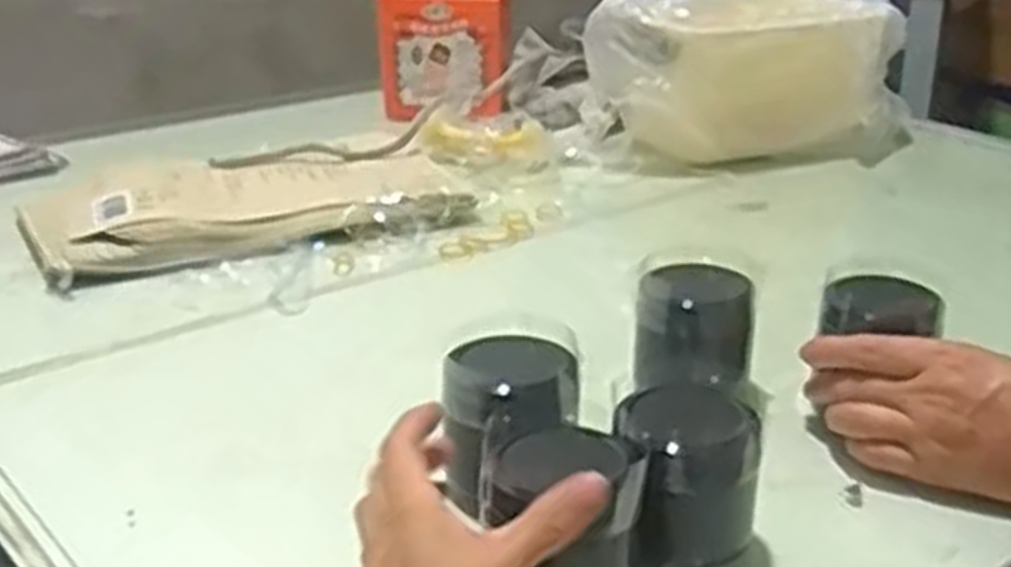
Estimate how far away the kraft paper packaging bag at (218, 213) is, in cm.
93.9
